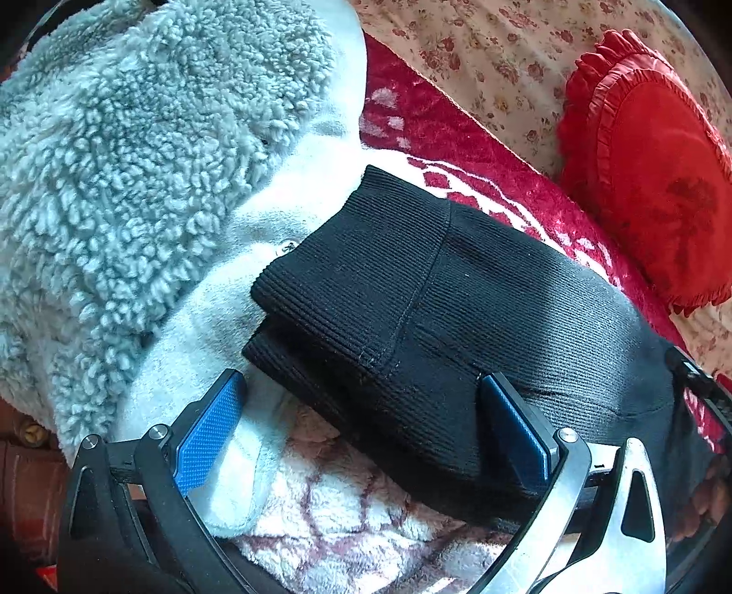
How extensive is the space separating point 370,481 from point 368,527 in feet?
0.078

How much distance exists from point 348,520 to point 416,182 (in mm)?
214

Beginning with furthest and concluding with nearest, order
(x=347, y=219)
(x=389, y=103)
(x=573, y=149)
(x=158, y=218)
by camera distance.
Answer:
1. (x=573, y=149)
2. (x=389, y=103)
3. (x=347, y=219)
4. (x=158, y=218)

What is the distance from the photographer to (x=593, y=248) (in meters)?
0.182

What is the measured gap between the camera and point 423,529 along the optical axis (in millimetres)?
93

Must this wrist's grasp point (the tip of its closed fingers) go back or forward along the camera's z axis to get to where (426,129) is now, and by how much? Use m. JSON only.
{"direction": "forward", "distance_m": 0.100}

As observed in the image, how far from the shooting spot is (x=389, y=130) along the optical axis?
22.2 centimetres

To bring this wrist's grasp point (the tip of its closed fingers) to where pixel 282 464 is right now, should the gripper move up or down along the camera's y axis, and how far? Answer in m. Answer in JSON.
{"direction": "down", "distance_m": 0.035}

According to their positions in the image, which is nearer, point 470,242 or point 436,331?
point 436,331

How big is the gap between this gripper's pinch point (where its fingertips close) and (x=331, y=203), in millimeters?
88

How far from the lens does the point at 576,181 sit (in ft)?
0.859

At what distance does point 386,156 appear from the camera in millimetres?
208

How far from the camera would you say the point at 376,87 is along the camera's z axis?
214 millimetres

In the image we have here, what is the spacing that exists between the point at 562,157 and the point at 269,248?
384mm

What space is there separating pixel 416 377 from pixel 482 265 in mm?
68

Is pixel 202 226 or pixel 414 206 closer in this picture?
pixel 202 226

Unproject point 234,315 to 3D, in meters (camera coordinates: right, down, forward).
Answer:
(-0.053, 0.006, 0.108)

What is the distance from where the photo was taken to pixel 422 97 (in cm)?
23.2

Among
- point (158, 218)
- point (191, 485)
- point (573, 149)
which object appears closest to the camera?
point (191, 485)

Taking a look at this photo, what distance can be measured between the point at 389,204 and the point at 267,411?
0.109 meters

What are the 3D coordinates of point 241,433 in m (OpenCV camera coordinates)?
(-0.049, 0.054, 0.096)

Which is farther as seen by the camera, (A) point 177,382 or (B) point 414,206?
(B) point 414,206

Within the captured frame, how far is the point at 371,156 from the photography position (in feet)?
0.675

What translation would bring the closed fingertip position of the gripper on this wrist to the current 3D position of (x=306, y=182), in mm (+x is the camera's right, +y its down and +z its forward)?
(-31, -99, 12)

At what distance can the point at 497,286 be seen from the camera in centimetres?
12.0

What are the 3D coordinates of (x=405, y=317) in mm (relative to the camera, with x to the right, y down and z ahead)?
(15, 6, 102)

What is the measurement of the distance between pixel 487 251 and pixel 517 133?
322 mm
